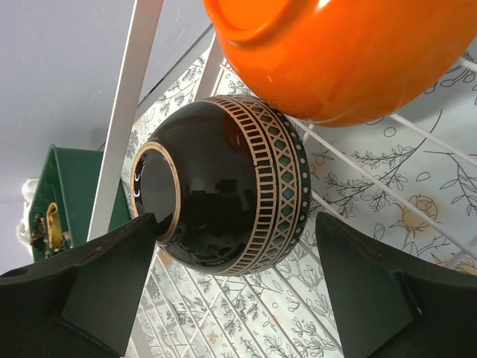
Suppose the green divided tray @ (70, 174) doesn't move. Would the orange bowl @ (332, 63) have to travel farther from the camera or closer to the camera to reach it?

Farther

Quick one: in the image, is the orange bowl @ (332, 63) right of the green divided tray @ (70, 174) or left of it?

Right

relative to the patterned bowl @ (220, 173), is the green divided tray @ (70, 174) left or right in the picture?

Left

Looking at the frame, which way is the orange bowl @ (332, 63) from the patterned bowl @ (220, 173), up or down?

Up

Going by the picture alone, is the orange bowl @ (332, 63) up or down from the green divided tray @ (70, 174)? One word.

Up

Compared with the green divided tray @ (70, 174), is the patterned bowl @ (220, 173) closer to the camera or farther from it?

Closer

